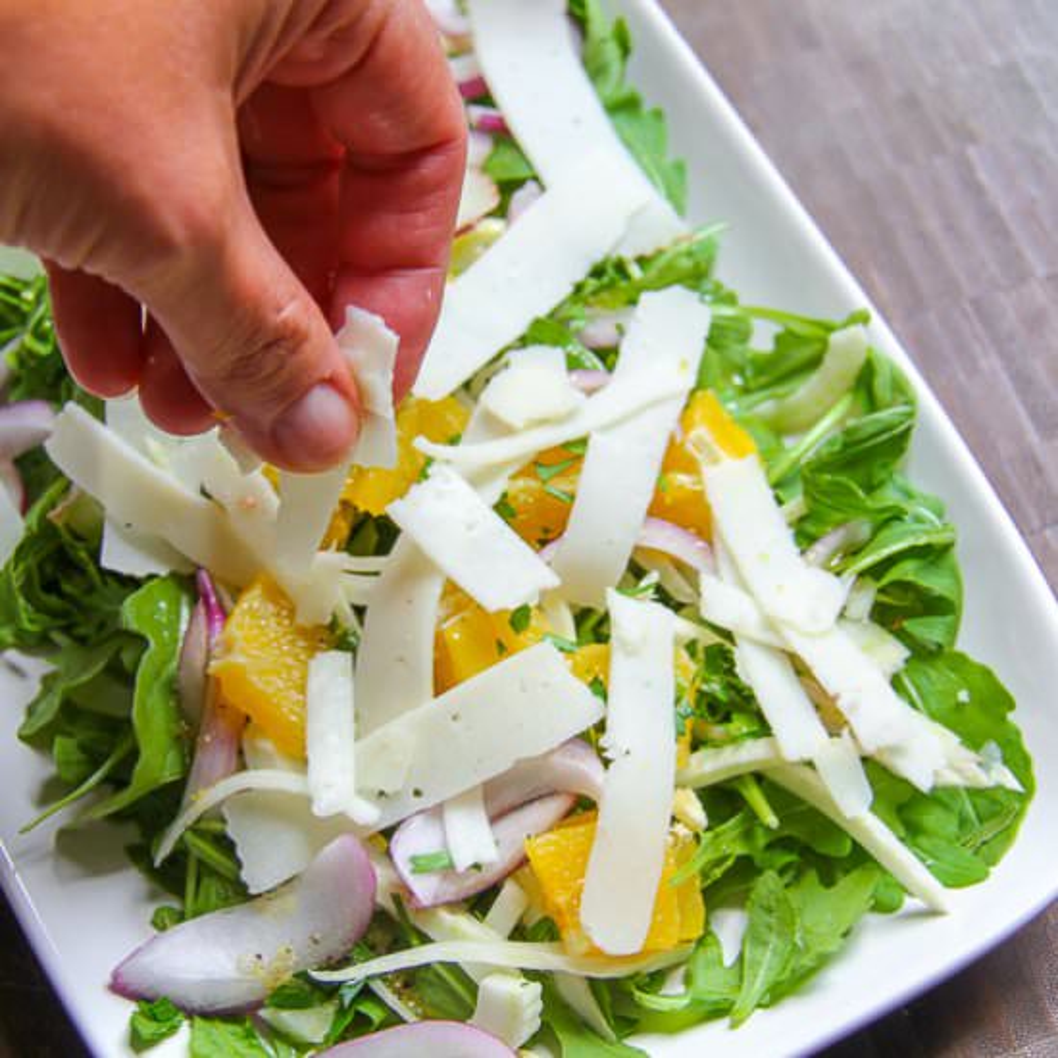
How wide is the yellow citrus piece seen at [268, 662] where the fingers would close on it? Roughly is fine. Say it as you would aloud. One inch
How far is the yellow citrus piece seen at [268, 662] from where the picture was taken? Roughly is fine. Say it as you would aloud. Nineteen inches
what depth is the green stem seen at [85, 783] at
Roughly is fine. Say it as you would aloud. Nineteen inches
What length does the red onion slice seen at [258, 937] have? Roughly is fine. Say it as you would aloud. Two inches
Please compute the straight-line distance between the arugula leaf seen at [154, 689] and the yellow citrus piece seen at [268, 662]. Roughly is fine. Say it as you would aloud. One inch
What distance separates the arugula leaf seen at [154, 689] from the camera? Roughly is fine. Say it as you would aloud. Nineteen inches
What's the distance between the green stem seen at [85, 783] and the red onion slice seen at [258, 937]? Roughly is fine. Say it as you would aloud. Two inches
